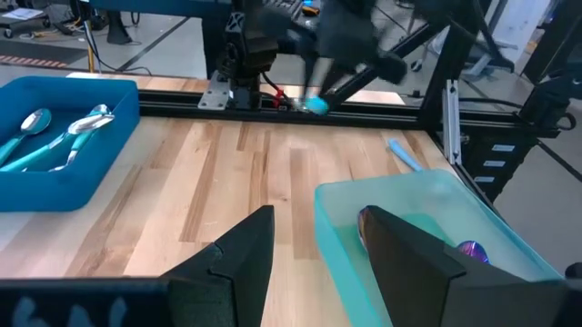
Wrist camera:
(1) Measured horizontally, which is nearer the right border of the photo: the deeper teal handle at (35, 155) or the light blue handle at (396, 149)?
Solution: the light blue handle
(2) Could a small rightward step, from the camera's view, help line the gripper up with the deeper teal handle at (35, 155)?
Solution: no
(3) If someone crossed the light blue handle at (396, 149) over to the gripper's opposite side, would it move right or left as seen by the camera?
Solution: left
